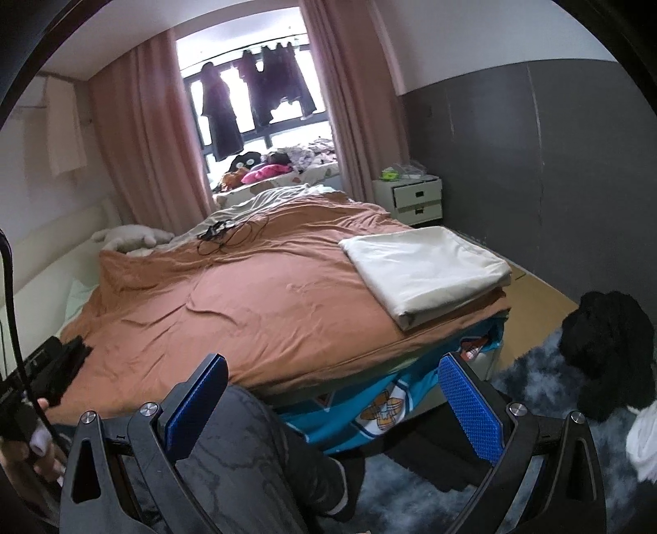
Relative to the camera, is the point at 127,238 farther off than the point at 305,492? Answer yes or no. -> yes
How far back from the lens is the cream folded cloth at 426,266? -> Somewhere near 53.9 cm.
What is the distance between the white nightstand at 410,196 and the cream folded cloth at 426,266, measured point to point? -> Around 139.8 cm, point to point.
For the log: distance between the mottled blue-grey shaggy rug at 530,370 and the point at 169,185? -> roughly 250.2 cm
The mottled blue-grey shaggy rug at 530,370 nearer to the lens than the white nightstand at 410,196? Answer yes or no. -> yes
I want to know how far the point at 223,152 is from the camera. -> Approximately 198.9 cm.
